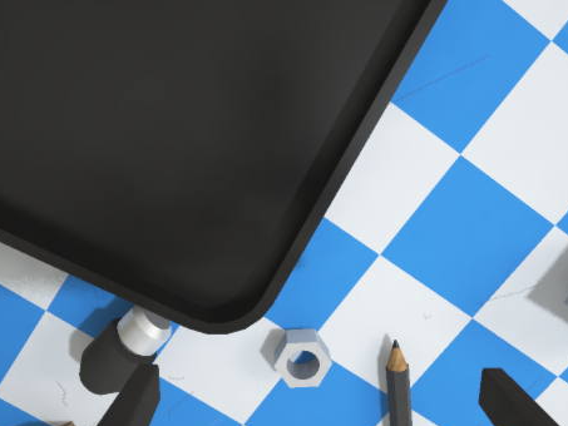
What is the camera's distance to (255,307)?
16.0 centimetres

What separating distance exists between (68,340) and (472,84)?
180 mm

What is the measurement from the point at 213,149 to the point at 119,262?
56 millimetres

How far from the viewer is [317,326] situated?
0.178 m

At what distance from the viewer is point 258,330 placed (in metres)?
0.178

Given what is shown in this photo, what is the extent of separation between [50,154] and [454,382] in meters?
0.180

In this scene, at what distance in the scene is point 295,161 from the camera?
0.158 m

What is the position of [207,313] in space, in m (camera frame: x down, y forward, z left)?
(0.038, 0.167, 0.029)

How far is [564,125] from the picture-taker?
160 mm

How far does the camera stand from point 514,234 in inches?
6.70

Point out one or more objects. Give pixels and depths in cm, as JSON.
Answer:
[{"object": "plug", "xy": [122, 350], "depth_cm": 15.8}, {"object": "tray", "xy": [174, 119], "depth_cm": 15.3}, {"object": "nut", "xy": [306, 370], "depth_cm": 17.8}]

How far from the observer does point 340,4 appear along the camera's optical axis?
14.5cm

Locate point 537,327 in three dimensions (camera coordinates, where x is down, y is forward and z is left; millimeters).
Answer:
(46, 180, -101)

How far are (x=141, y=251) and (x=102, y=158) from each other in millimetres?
36

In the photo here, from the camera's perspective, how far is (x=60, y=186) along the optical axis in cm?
15.8
